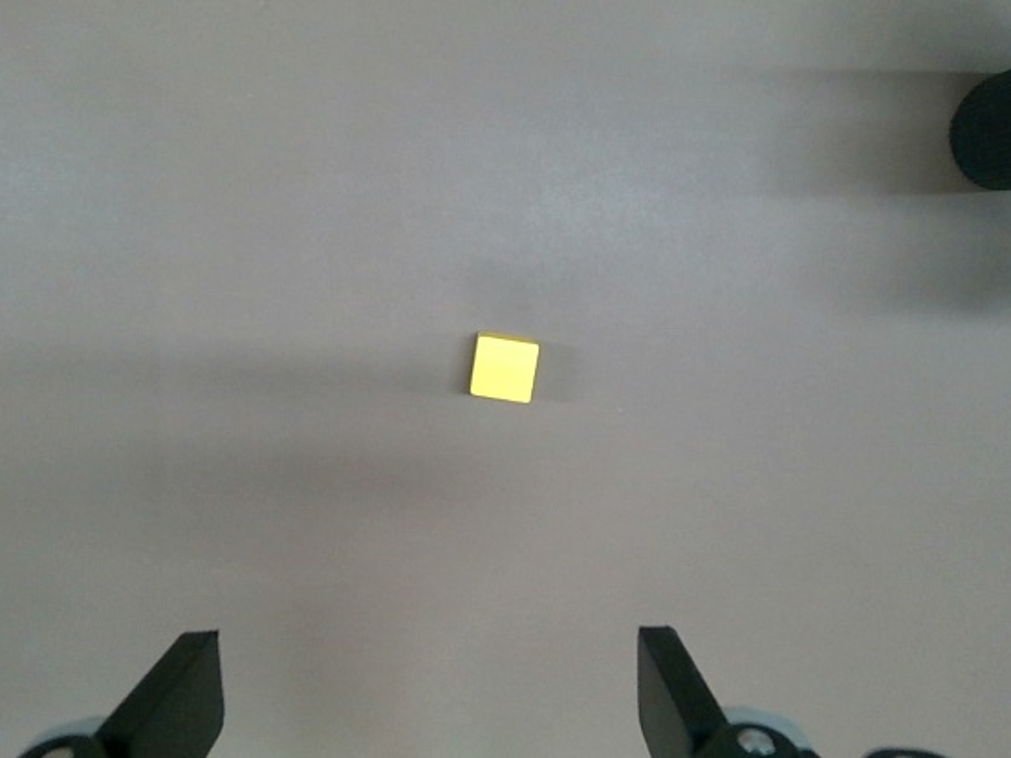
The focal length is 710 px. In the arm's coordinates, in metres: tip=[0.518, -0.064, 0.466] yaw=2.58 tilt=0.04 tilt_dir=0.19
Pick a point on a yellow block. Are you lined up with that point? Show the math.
Yellow block: pixel (502, 361)
Going straight down, the gripper lands at: (475, 381)
Gap right in the image ≈ 0.023 m
Gap up in the image ≈ 0.016 m
Image right, in the arm's axes = (cos(yaw), sin(yaw)) = (cos(2.58), sin(2.58)) = (-0.846, 0.533)
Image up, in the arm's axes = (-sin(yaw), cos(yaw)) = (-0.533, -0.846)
Move = gap right * image right + gap up * image up = 0.023 * (-0.846, 0.533) + 0.016 * (-0.533, -0.846) = (-0.028, -0.001) m
New position = tip + move = (0.518, -0.064) + (-0.028, -0.001) = (0.490, -0.065) m
Distance to move = sqrt((-0.028)^2 + (-0.001)^2) = 0.028 m
Lined up (within 0.02 m)? 0.028 >= 0.02, so no
